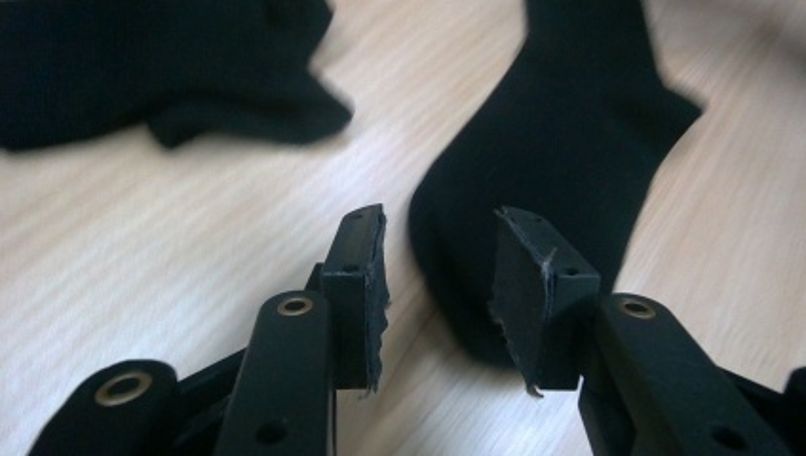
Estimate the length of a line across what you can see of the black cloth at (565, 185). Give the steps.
Physical span ~ 7.8 cm
Edges: (467, 127), (632, 225)
Apparent span = sqrt((632 - 467)**2 + (225 - 127)**2) = 192 px
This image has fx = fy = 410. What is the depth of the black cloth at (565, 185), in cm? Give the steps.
Depth = focal length * physical span / apparent span = 410 * 7.8 / 192 = 16.7 cm
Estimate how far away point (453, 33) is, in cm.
20.6
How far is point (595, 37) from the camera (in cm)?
22.2
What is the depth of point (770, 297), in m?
0.162
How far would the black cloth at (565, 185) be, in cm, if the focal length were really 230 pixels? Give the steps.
Depth = focal length * physical span / apparent span = 230 * 7.8 / 192 = 9.3 cm
